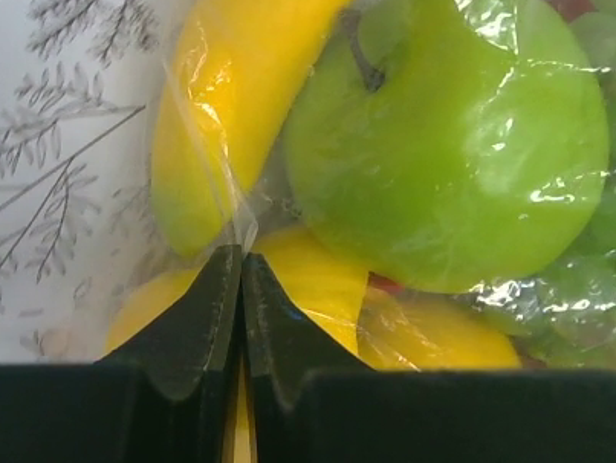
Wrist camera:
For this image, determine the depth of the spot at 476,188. Maybe 14.2 cm.
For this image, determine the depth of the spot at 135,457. Maybe 3.4 cm.
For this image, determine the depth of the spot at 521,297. Maybe 16.6 cm.
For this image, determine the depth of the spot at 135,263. Maybe 19.2 cm.
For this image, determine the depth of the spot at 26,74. Maybe 15.7 cm.
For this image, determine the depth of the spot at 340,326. Maybe 15.5 cm.
